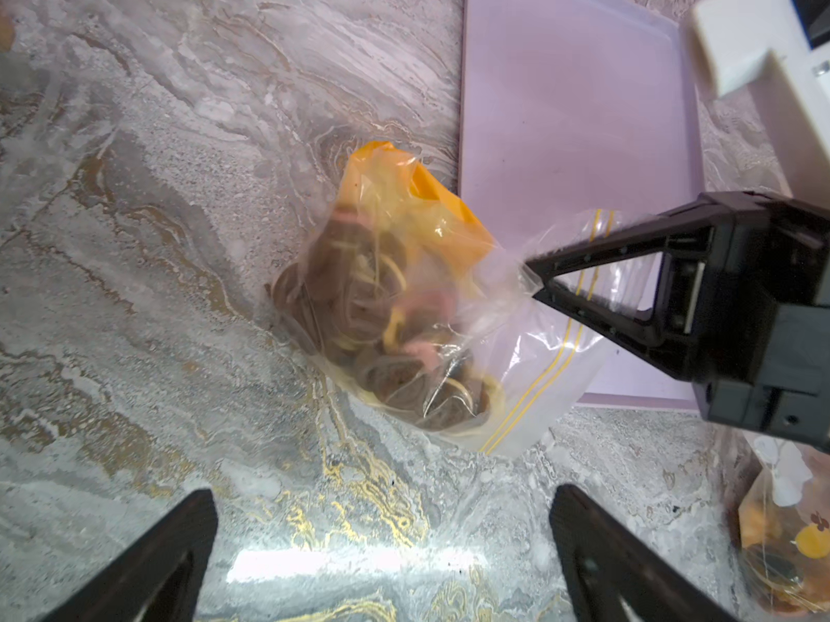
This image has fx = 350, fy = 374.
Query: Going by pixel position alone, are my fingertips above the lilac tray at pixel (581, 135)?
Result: No.
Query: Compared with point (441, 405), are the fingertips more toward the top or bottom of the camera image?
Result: Bottom.
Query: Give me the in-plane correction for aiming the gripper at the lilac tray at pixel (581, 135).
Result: 18.3 cm right, 7.4 cm up.
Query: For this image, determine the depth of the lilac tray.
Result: 32.5 cm.
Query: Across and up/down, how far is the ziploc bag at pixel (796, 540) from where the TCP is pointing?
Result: 31.4 cm right, 18.3 cm down.
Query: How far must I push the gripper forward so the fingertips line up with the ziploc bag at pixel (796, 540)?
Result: 9.9 cm.
